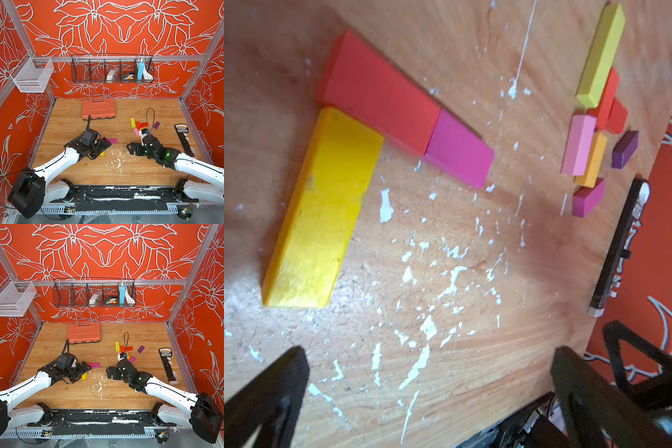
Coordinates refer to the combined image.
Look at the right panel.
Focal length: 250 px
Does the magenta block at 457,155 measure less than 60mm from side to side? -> yep
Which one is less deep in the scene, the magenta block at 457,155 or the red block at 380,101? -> That's the red block.
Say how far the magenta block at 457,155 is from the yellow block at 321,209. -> It's about 88mm.
